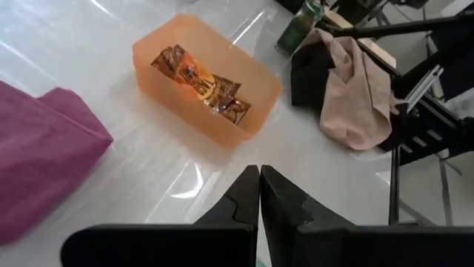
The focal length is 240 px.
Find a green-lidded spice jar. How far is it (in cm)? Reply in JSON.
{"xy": [309, 14], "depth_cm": 44.0}
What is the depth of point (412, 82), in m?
0.595
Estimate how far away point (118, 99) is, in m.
0.318
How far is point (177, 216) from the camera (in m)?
0.280
